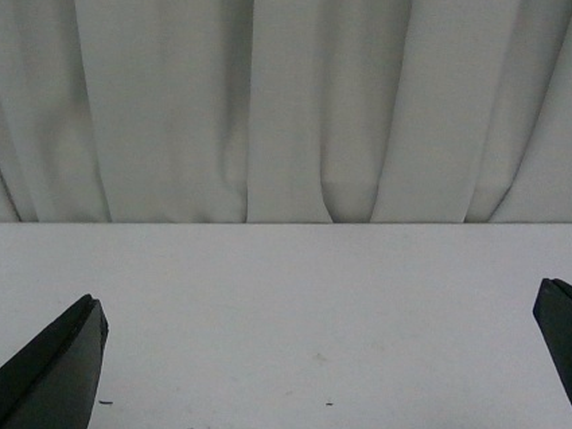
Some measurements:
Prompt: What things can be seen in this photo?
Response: A white tabletop, a pale grey curtain and two dark gripper fingers are in view.

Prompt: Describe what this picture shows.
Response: A gripper's two dark fingers reach in from the sides over an empty white surface with a few small marks, with a pleated grey curtain behind it.

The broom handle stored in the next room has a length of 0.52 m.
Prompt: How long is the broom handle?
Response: The broom handle is 0.52 m long.

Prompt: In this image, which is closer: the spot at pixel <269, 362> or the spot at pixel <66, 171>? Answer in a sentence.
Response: Between the spot at pixel <66, 171> and the spot at pixel <269, 362>, the nearer to the camera turns out to be the spot at pixel <269, 362>.

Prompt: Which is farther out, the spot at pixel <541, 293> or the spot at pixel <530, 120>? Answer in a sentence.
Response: Of the spot at pixel <541, 293> and the spot at pixel <530, 120>, the more distant from the viewpoint is the spot at pixel <530, 120>.

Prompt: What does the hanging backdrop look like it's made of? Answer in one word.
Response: Fabric

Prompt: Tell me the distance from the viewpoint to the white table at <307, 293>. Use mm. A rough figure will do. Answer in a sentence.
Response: The photo places the white table at <307, 293> at a depth of 482mm.

